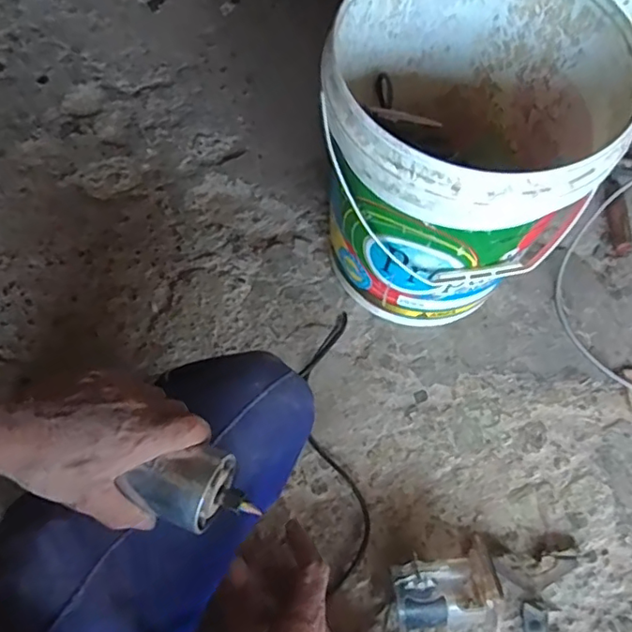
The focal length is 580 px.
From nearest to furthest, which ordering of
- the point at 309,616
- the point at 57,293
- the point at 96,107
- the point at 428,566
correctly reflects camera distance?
the point at 309,616 → the point at 428,566 → the point at 57,293 → the point at 96,107

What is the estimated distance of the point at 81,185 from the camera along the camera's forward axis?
0.91 metres

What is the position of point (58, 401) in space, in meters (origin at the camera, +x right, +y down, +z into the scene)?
(-0.178, 0.060, 0.396)

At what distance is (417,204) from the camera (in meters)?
0.55

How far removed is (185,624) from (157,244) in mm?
560

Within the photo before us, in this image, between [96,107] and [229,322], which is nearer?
[229,322]

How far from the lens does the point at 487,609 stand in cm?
62.9

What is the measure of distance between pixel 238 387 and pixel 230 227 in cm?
43.1

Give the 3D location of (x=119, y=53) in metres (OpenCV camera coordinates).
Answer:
(-0.345, -0.460, 1.027)

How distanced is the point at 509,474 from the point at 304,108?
662mm

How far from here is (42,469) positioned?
0.38 metres

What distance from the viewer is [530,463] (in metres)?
0.77

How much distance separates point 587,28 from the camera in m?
0.63

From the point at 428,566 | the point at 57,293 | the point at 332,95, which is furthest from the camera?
the point at 57,293

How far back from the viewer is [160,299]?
0.84 metres

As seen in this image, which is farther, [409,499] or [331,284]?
[331,284]

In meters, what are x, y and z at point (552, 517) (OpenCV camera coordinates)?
(0.309, 0.263, 0.743)

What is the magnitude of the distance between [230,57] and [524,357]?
28.25 inches

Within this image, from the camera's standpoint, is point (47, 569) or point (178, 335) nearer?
point (47, 569)

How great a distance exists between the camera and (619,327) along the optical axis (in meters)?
0.86

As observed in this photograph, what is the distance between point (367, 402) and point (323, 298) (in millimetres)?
172

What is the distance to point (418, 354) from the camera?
32.37 inches

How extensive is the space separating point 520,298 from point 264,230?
405 millimetres
